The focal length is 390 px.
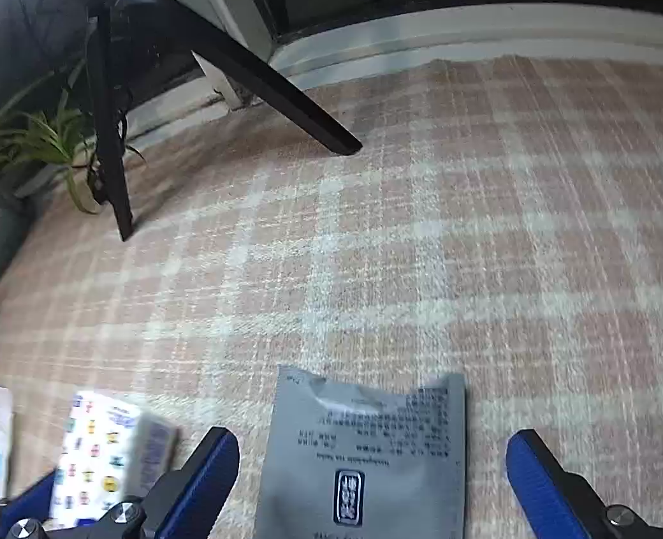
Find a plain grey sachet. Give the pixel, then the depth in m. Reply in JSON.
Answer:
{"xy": [362, 483], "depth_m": 0.111}

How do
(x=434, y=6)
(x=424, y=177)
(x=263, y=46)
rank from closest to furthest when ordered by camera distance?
(x=424, y=177) → (x=434, y=6) → (x=263, y=46)

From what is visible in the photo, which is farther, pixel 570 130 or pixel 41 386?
pixel 41 386

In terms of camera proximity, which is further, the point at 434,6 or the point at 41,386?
the point at 434,6

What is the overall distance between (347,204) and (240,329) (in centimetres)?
7.9

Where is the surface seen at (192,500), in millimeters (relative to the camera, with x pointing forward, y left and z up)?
(77, 34, -52)

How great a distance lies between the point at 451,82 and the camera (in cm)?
23.2

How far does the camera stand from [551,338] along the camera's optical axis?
0.399ft

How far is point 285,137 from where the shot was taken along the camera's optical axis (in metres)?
0.253

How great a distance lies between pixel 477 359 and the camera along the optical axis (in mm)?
128

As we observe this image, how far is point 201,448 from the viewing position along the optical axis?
0.096m

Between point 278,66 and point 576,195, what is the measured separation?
25.7 cm

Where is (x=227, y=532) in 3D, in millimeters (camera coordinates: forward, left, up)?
(121, 42, -97)

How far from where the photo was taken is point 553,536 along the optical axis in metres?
0.062

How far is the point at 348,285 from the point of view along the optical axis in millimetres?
165

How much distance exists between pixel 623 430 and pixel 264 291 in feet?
0.516

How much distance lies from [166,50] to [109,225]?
18.1 centimetres

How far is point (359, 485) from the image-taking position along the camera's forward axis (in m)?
0.111
